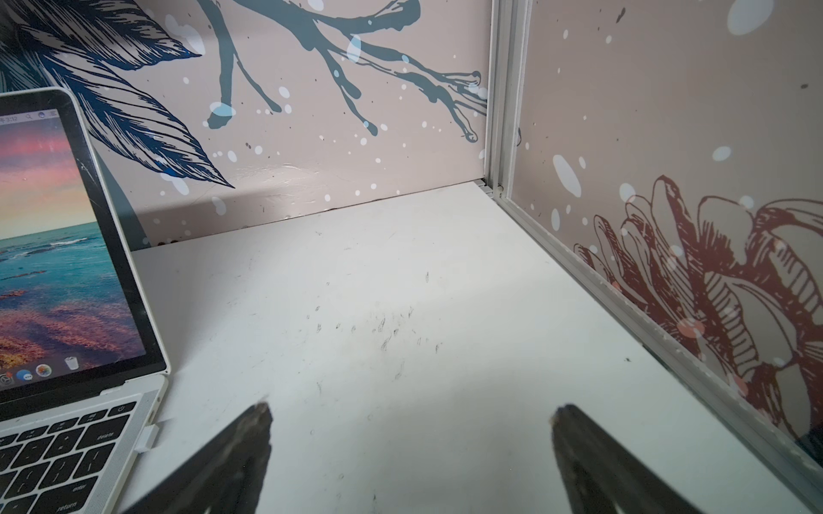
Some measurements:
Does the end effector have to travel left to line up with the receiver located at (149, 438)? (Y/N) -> Y
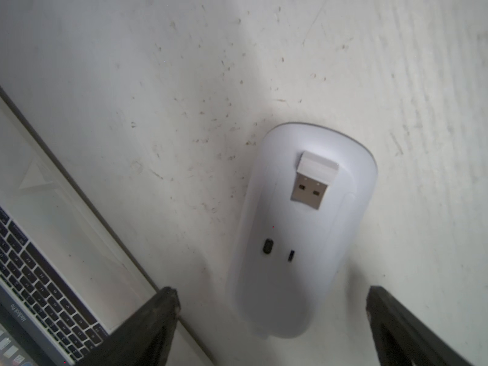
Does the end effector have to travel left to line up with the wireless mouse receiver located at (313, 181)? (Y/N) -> N
